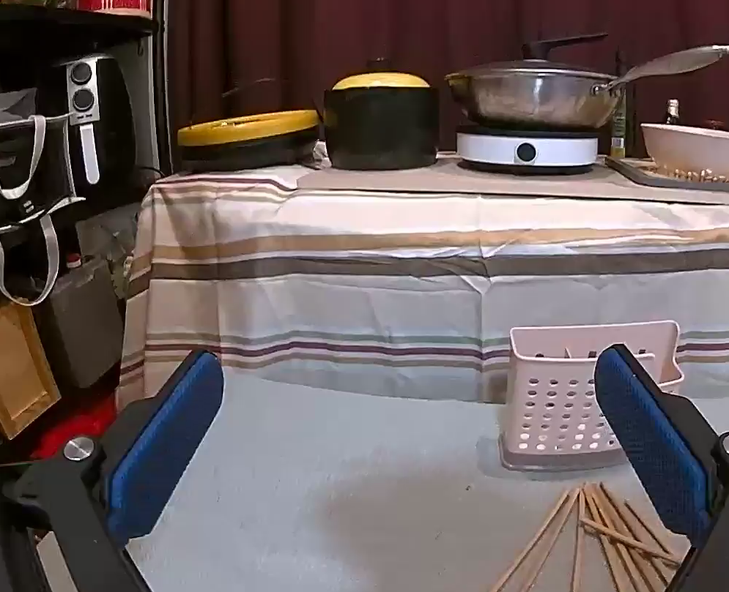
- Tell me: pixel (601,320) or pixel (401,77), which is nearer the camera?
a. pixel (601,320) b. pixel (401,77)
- a.
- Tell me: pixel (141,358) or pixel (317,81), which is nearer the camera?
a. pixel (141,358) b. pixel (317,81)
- a.
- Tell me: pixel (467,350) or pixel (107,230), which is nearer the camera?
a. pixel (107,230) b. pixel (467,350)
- b.
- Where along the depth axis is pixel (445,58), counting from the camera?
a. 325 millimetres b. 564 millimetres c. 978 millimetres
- c.
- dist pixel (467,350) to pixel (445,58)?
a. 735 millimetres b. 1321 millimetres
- a.
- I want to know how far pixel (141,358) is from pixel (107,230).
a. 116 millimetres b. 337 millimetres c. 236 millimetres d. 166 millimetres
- b.
